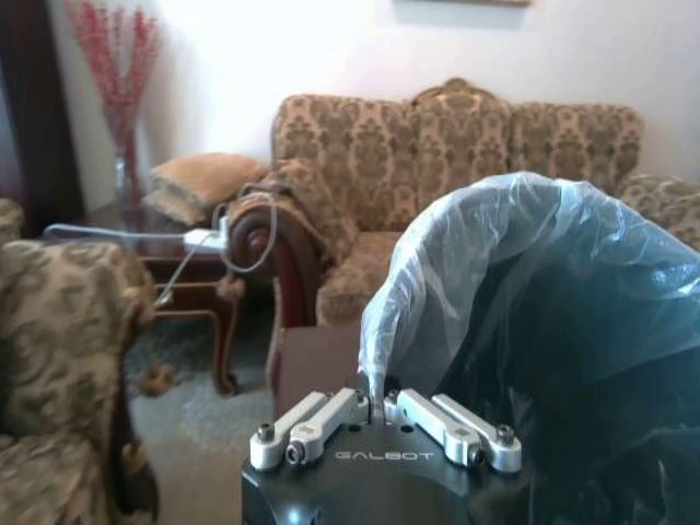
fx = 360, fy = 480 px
How much distance separates the camera from the point at (333,98) in m? Reply in plain English.
Answer:
1.81 m from the camera.
Tell me which of the point at (206,373) and the point at (464,141) sits nearer to the lens. Reply in plain English.
Answer:
I'd say the point at (206,373).
Depth comparison between the point at (170,226) and the point at (254,240): which is farther? Reply in plain English.
Answer:
That's the point at (170,226).
What depth would a depth sensor at the camera report for the point at (62,357) in m? Reply in plain English.
Answer:
Somewhere near 0.73 m.
